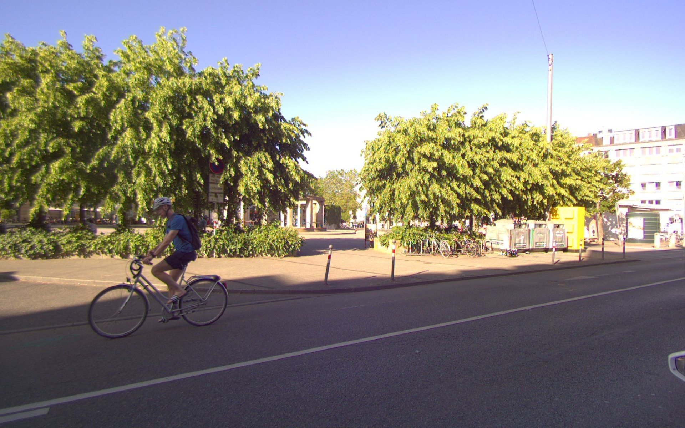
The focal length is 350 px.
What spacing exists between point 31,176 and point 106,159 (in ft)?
6.85

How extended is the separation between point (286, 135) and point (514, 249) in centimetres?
1222

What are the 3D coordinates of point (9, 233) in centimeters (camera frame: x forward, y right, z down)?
(1189, -1138, 55)

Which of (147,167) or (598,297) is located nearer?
(598,297)

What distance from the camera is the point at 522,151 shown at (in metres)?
18.2

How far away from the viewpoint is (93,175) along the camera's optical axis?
12.0 meters

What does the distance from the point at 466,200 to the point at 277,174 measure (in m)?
9.37

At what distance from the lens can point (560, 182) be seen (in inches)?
799

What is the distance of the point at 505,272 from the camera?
11.5 metres

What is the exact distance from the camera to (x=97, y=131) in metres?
12.1

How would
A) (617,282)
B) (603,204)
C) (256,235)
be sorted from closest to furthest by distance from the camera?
(617,282)
(256,235)
(603,204)

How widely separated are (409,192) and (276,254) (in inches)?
297

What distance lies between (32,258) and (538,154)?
22901 mm

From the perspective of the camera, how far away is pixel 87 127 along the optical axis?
1192cm

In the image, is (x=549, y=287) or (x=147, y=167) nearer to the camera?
(x=549, y=287)

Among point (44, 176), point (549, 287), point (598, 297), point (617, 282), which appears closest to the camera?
point (598, 297)

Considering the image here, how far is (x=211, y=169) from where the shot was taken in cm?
1343

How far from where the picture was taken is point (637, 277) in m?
9.84

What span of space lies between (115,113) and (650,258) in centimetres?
2223

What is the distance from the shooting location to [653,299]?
6833 millimetres

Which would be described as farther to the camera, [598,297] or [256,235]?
[256,235]

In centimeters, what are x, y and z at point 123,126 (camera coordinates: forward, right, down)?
(1191, -751, -294)

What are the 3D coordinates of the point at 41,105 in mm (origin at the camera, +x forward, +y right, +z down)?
(11128, -9612, -3393)
